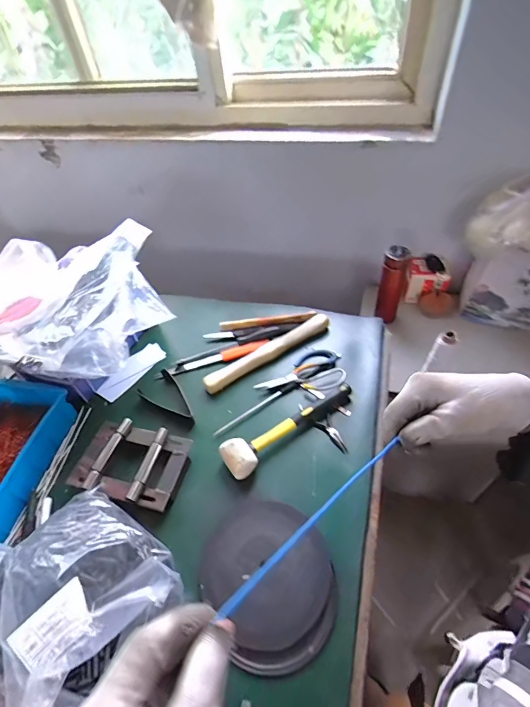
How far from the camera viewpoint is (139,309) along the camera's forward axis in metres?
0.819

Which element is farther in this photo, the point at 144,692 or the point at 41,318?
the point at 41,318

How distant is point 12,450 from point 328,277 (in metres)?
1.233

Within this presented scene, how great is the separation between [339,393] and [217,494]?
0.305 metres

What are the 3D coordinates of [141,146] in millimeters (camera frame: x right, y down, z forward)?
(-424, -714, 1290)

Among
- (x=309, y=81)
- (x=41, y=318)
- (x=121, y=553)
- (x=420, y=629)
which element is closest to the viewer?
(x=121, y=553)

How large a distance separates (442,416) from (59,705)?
0.590 m

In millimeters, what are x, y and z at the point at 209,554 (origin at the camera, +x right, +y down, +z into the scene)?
(-90, 324, 605)

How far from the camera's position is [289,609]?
538 mm

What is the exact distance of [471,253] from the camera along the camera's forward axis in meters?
1.098

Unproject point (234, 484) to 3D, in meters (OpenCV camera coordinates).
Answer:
(-0.055, 0.236, 0.675)

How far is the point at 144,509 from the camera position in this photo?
64.3 cm

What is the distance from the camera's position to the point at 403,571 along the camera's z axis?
4.171 feet

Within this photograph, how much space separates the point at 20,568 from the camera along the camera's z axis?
52.2cm

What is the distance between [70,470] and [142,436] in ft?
0.464

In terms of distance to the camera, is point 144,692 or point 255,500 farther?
point 255,500

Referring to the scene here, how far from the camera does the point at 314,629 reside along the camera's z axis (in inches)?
20.67

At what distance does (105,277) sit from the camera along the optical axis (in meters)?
0.816

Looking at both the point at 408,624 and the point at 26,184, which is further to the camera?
the point at 26,184

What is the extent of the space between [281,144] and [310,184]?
0.650ft

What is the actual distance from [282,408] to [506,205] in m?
0.745

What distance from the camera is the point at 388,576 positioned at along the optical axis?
1267mm

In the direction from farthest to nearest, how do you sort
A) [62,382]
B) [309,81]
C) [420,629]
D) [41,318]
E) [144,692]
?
[309,81] → [420,629] → [62,382] → [41,318] → [144,692]
